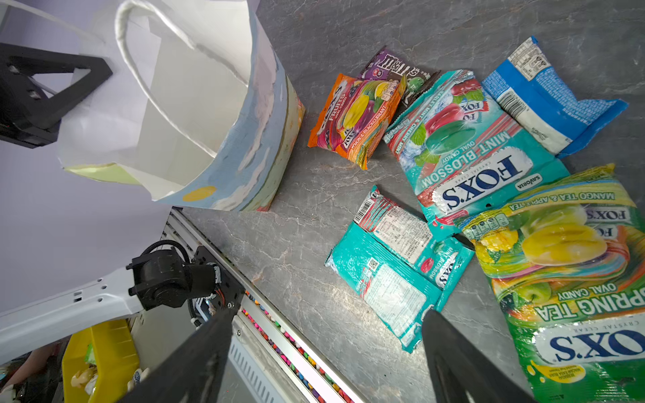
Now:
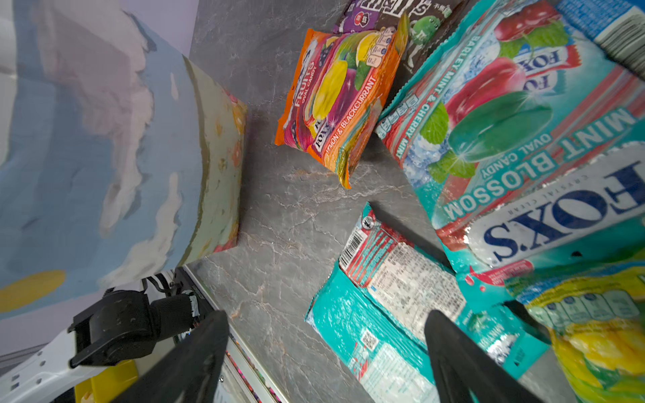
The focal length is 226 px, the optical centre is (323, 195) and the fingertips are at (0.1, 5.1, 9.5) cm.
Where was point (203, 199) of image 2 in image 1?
[271, 169]
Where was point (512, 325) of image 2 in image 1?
[456, 246]
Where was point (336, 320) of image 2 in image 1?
[350, 255]
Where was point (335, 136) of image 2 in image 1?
[359, 138]
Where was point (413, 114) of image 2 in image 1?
[406, 128]
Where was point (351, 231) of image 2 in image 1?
[362, 202]
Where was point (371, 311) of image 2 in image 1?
[375, 245]
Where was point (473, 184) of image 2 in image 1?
[437, 166]
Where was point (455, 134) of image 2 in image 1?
[429, 140]
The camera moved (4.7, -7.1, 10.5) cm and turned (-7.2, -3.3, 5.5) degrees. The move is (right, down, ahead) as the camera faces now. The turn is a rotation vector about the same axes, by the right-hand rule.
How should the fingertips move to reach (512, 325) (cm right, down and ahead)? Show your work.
Same point in image 1: (456, 246)
Lens distortion: small
Corrected for the turn = (456, 246) rotated by (7.2, 3.3, -5.5) degrees = (475, 204)
Shift in y = 204 - 325 = -121 px
Pixels from centre = 204 - 195 = 9 px
Depth = (focal length · move down - pixels from centre · move ahead) / shift = (226 · (-7.1) - 9 · 10.5) / (-121) = (-1604.6 - 94.5) / (-121) = -1699.1 / (-121) = 14.0 cm
Right of the camera ≈ 11.7 cm
Down from the camera ≈ 7.5 cm
From the fingertips = (right, down, depth) - fingertips = (11.7, 7.5, 14.0) - (0.1, 5.1, 9.5) = (11.6, 2.4, 4.5) cm
Between the fingers? no
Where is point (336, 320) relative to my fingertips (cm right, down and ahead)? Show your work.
Same point in image 1: (350, 255)
Lens distortion: small
Corrected for the turn = (350, 255) rotated by (7.2, 3.3, -5.5) degrees = (367, 222)
Shift in y = 222 - 320 = -98 px
Pixels from centre = 222 - 195 = 27 px
Depth = (focal length · move down - pixels from centre · move ahead) / shift = (226 · (-7.1) - 27 · 10.5) / (-98) = (-1604.6 - 283.5) / (-98) = -1888.1 / (-98) = 19.3 cm
Right of the camera ≈ 1.1 cm
Down from the camera ≈ 10.0 cm
From the fingertips = (right, down, depth) - fingertips = (1.1, 10.0, 19.3) - (0.1, 5.1, 9.5) = (1.0, 4.9, 9.8) cm
Between the fingers? no
